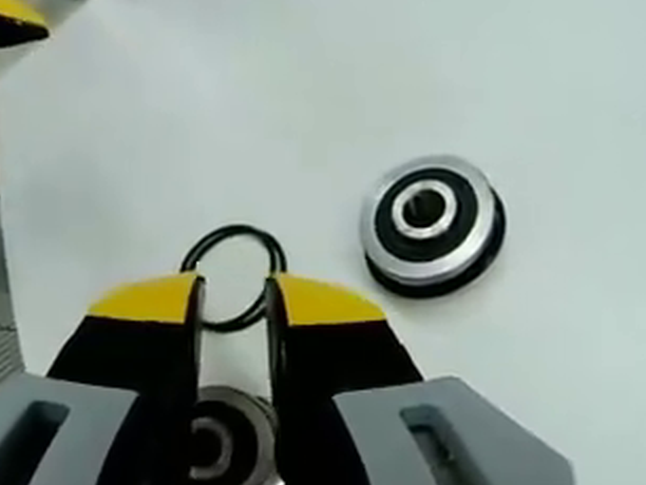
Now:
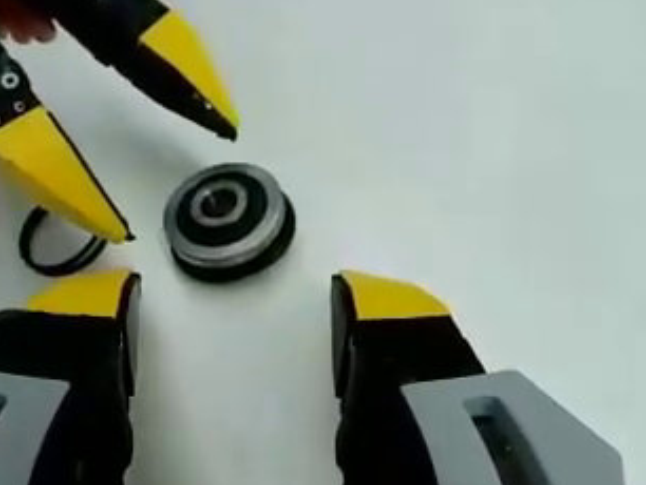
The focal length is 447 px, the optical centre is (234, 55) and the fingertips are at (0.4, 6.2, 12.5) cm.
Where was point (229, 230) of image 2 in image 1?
[438, 241]
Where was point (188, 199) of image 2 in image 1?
[388, 202]
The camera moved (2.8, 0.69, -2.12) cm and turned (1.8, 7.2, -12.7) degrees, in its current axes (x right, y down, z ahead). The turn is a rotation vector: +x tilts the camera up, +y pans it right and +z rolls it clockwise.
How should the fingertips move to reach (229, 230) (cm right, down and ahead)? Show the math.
Match in image 1: (438, 241)
Lens distortion: too large to triangulate
Depth ≈ 13.4 cm
Right of the camera ≈ -0.2 cm
Down from the camera ≈ 5.6 cm
Offset = (right, down, depth) - fingertips = (-0.2, 5.6, 13.4) - (0.4, 6.2, 12.5) = (-0.6, -0.6, 0.9) cm
Between the fingers? maybe
